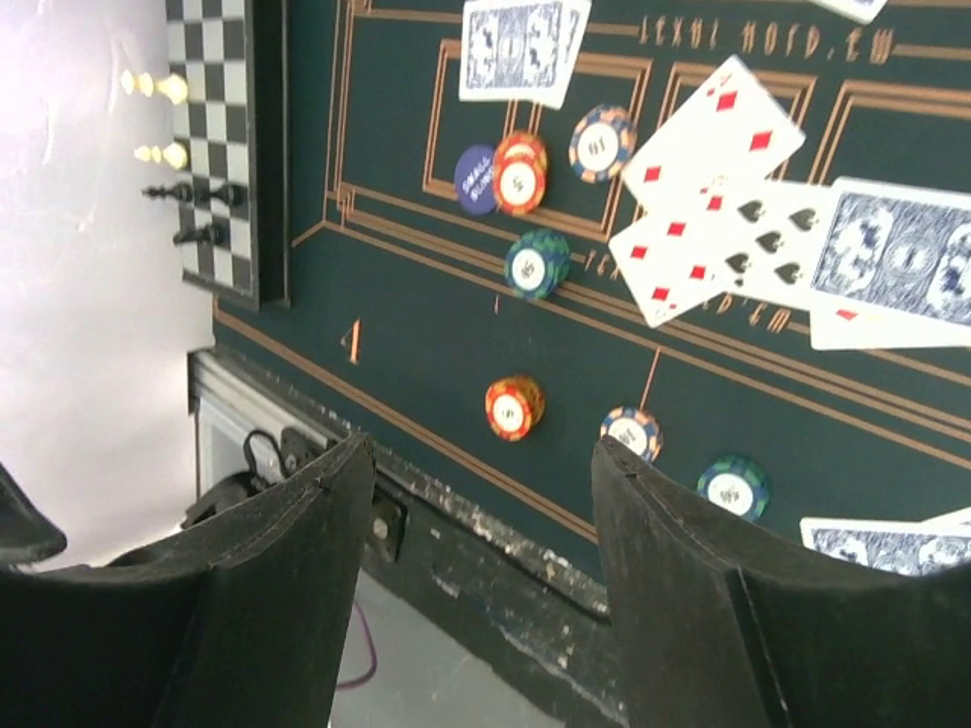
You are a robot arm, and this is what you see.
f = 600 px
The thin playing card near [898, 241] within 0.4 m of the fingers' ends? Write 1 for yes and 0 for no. 1
